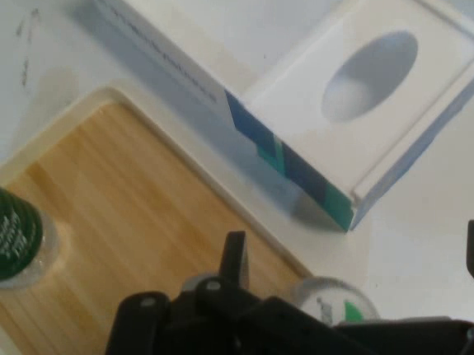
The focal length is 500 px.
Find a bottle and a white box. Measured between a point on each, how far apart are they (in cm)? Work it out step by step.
Bottle: at (28, 231), depth: about 33.8 cm
White box: at (340, 63), depth: about 35.4 cm
Gap in the image plane: about 24.2 cm
Depth gap = 35.4 - 33.8 = 1.6 cm
Straight-line distance = sqrt(gap in the image plane^2 + depth gap^2) = sqrt(24.2^2 + 1.6^2) = 24.3 cm
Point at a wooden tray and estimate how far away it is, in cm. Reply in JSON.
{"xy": [143, 226], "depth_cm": 39.0}
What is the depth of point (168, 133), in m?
0.41
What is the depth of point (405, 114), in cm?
33.8
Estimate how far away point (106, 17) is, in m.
0.46
